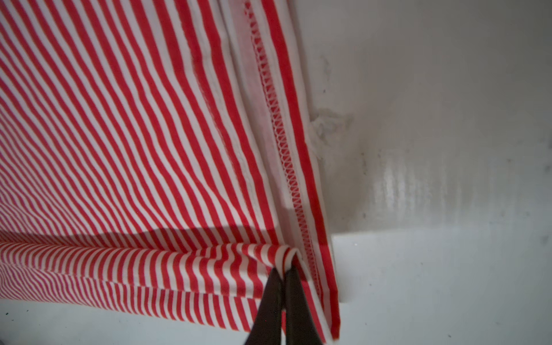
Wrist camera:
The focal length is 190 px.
Input: Tell me: the spot at pixel <395, 66> or the spot at pixel <201, 318>, which is nearer the camera?
Output: spot at pixel <395, 66>
Input: So which is further, the spot at pixel <68, 223> or the spot at pixel <199, 90>?
Output: spot at pixel <68, 223>
Input: Looking at this photo, what's the depth of the spot at pixel <185, 87>, in cm? No need to be exact. Number only.
Output: 8
Input: The spot at pixel <341, 79> is how far from the camera, in cm? No need to be exact. Number only.
Output: 7
Input: Looking at this photo, what's the depth of the spot at pixel <341, 288>, in cm? No need to be exact. Number only.
Output: 11
Input: How long would a straight line from the spot at pixel <201, 318> to the spot at pixel <395, 66> be, in cm? No need to be exact. Number only.
Output: 18
